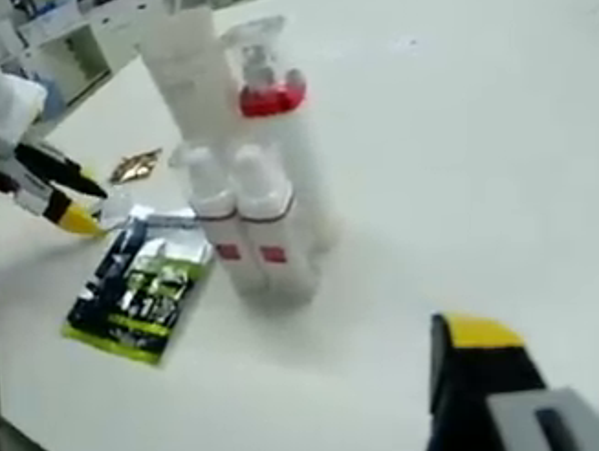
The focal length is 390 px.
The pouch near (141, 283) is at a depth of 29.9 cm.
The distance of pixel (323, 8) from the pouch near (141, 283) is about 73.2 cm.
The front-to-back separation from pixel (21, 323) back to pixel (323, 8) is 47.3 cm.
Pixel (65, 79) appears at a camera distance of 303.9 cm.
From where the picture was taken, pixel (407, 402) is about 19.5 cm away.
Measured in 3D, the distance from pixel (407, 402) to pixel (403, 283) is 8.3 cm.
